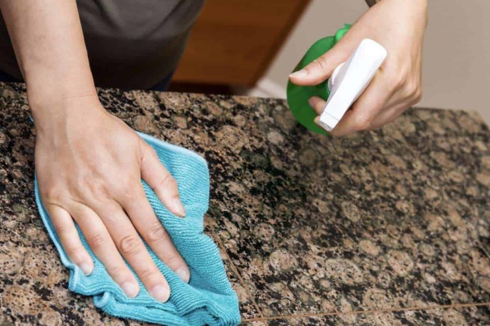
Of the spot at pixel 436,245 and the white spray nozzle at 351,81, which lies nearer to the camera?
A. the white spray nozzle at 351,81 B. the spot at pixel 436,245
A
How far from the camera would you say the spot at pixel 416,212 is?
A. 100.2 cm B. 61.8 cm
A
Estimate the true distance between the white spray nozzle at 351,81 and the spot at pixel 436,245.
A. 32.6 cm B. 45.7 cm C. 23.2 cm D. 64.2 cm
C
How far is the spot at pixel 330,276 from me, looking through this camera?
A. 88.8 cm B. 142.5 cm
A
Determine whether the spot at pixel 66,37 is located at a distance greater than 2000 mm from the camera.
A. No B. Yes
A
